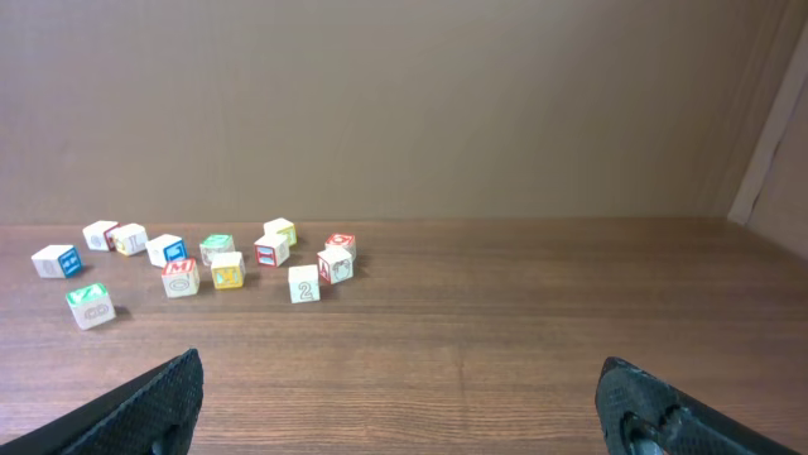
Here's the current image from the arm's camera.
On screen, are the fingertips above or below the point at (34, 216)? In the frame, the fingertips are below the point at (34, 216).
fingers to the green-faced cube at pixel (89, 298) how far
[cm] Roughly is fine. The fingertips are 43 centimetres from the green-faced cube at pixel (89, 298).
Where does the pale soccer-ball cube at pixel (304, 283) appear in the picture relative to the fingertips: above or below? In the picture, the pale soccer-ball cube at pixel (304, 283) is above the fingertips.
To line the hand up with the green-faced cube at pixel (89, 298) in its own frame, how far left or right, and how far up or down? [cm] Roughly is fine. To line the gripper up with the green-faced cube at pixel (89, 298) in its own frame, it should move 30 centimetres to the left and 16 centimetres down.
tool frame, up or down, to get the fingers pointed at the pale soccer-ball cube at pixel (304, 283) To aim directly at the pale soccer-ball cube at pixel (304, 283), the end effector must shift, in its own frame, down.
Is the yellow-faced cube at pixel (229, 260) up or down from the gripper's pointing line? In the gripper's frame, the vertical direction toward the yellow-faced cube at pixel (229, 260) is down.
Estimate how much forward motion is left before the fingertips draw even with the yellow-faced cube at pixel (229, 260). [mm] 331 millimetres.
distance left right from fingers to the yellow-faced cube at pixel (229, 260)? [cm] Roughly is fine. Approximately 20 centimetres to the left.
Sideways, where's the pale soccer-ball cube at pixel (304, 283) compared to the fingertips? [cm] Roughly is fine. It's 10 centimetres to the left.
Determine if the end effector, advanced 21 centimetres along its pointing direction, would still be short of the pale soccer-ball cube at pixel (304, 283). Yes.
